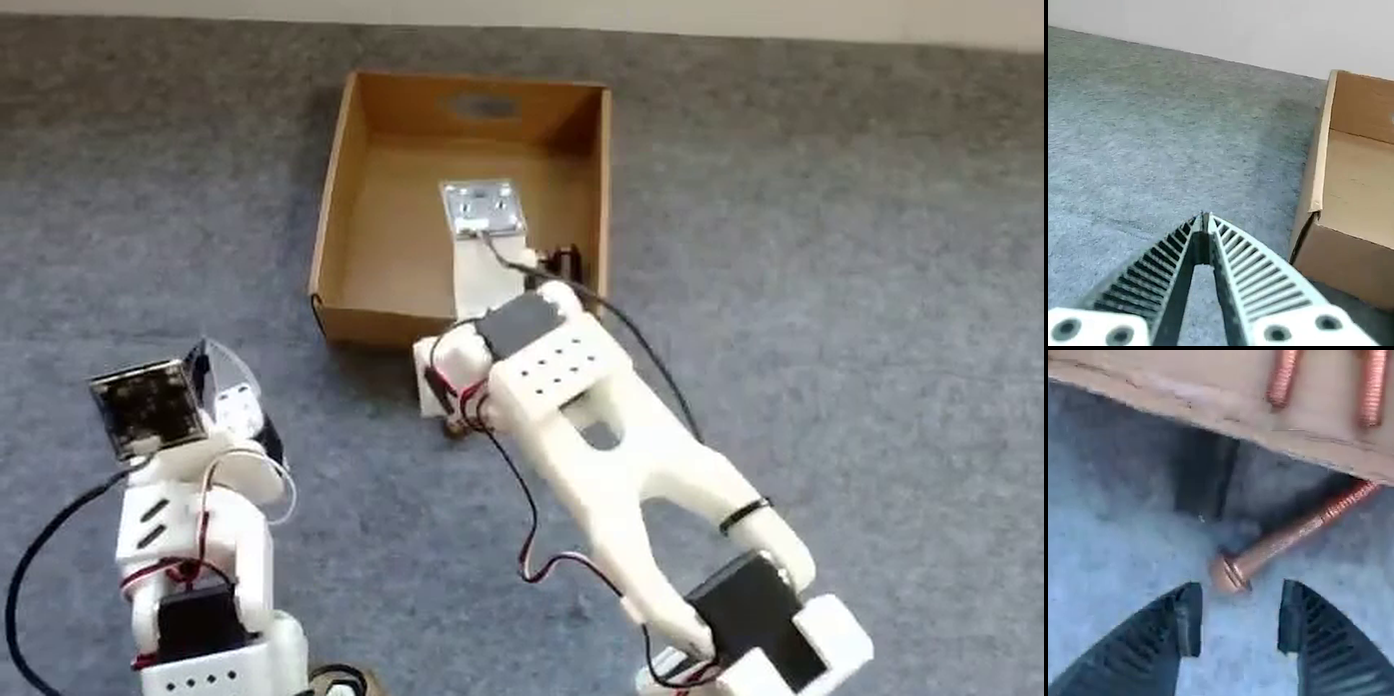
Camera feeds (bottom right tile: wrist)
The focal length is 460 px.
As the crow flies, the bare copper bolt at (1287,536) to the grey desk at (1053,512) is 100 mm.
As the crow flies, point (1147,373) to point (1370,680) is 129 mm.
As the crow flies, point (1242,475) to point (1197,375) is 40 mm.
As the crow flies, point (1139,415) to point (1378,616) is 121 mm.
